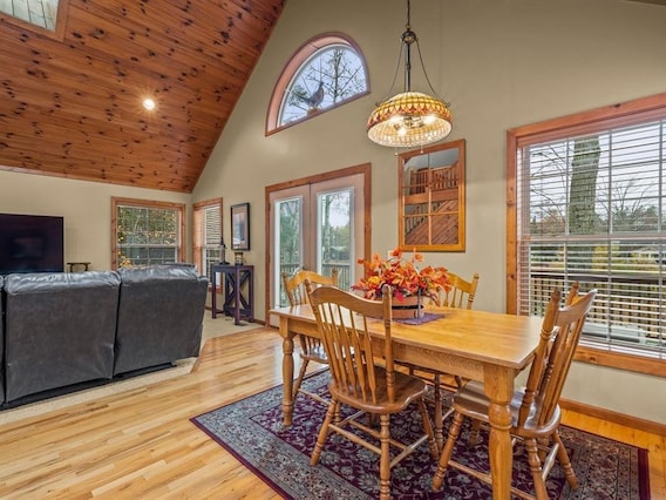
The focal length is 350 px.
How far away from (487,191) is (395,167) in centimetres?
94

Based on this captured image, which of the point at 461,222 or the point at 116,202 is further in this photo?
the point at 116,202

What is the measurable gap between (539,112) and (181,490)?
10.6 ft

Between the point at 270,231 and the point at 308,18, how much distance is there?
2.75 metres

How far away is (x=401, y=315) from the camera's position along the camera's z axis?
200cm

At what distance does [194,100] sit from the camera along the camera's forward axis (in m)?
5.25

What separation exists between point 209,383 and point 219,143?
430cm

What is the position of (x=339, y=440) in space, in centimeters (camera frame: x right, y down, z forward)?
(4, 112, 206)

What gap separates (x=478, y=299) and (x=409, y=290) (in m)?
1.26

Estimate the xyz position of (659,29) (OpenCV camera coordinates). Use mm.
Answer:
(1990, -1337, 2060)

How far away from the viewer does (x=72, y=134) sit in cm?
498

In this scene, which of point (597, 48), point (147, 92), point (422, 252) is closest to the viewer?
point (597, 48)

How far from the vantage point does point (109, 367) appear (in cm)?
289

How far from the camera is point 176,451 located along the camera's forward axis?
78.6 inches

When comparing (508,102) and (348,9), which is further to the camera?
(348,9)

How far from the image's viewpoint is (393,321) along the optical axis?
1.95m

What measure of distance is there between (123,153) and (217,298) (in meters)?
2.70

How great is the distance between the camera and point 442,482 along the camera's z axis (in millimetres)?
1653

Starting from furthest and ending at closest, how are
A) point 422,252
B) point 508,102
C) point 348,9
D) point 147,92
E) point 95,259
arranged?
point 95,259 > point 147,92 > point 348,9 > point 422,252 > point 508,102

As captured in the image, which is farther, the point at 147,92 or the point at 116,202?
the point at 116,202

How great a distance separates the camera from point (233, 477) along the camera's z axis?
1768 mm

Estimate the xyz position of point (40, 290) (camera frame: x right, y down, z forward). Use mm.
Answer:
(-1990, 277, 2473)

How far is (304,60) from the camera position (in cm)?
464
